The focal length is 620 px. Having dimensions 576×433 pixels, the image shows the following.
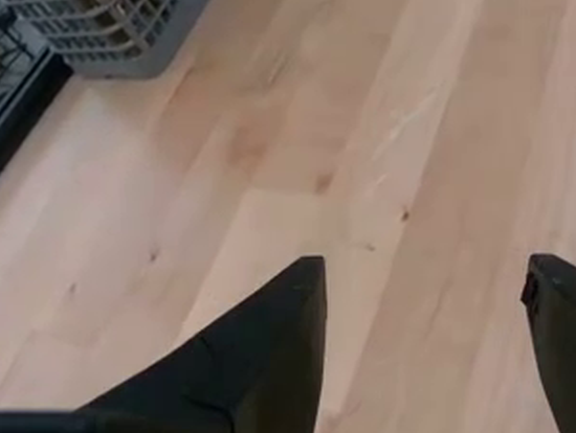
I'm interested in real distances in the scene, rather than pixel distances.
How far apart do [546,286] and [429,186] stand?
7.77 inches

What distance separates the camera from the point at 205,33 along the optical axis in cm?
43.2

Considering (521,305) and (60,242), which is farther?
(60,242)

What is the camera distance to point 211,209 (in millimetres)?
340

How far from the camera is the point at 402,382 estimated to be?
0.243 metres

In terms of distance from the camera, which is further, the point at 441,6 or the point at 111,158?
the point at 111,158

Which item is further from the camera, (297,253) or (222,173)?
(222,173)

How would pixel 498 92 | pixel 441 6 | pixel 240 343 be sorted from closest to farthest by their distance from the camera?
pixel 240 343
pixel 498 92
pixel 441 6

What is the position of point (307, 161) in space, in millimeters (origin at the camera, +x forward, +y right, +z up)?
(328, 11, 29)

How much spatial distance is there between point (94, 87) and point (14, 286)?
6.05 inches

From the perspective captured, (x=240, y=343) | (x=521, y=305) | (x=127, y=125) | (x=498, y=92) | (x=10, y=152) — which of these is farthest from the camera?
(x=10, y=152)

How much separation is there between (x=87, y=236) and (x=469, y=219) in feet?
0.728

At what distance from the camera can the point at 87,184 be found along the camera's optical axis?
0.399m

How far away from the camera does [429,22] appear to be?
0.342 meters

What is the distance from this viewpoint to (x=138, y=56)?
1.353 feet

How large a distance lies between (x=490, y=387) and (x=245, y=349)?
180 millimetres

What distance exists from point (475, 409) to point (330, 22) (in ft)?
0.824

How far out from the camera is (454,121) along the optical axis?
29.8cm

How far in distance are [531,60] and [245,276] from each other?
0.178 m

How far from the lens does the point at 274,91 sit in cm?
36.9

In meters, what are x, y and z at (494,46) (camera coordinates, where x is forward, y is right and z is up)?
(0.311, 0.109, 0.089)

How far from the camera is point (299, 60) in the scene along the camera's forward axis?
0.374m

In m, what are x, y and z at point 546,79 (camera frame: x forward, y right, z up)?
(0.287, 0.126, 0.067)
